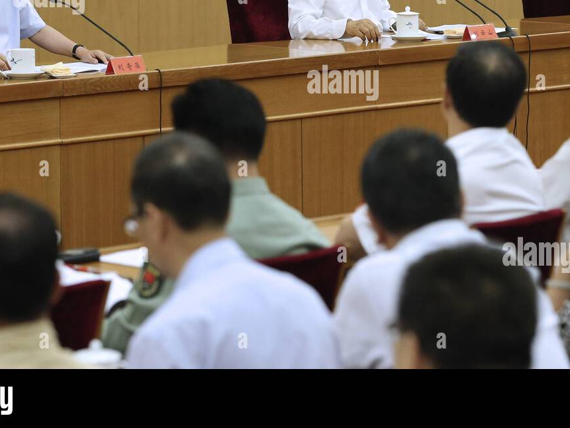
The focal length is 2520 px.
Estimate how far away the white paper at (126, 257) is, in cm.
574.2
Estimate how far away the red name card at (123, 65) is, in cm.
833.6
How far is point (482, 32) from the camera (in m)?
9.719
